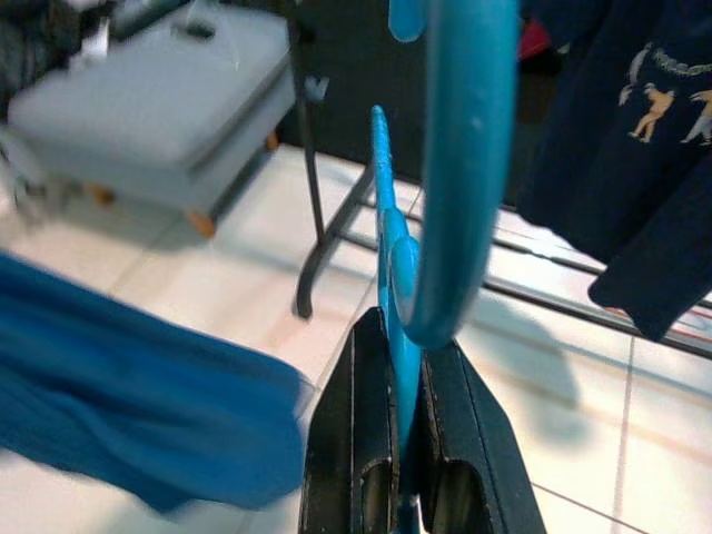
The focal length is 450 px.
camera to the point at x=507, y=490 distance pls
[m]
Around 0.063 m.
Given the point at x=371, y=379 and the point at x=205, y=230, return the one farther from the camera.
The point at x=205, y=230.
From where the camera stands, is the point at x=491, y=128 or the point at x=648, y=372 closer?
The point at x=491, y=128.
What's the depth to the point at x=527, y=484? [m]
Around 0.065 m.
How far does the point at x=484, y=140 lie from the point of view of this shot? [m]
Around 0.072 m.
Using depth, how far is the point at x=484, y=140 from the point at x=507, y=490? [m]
Around 0.052 m.
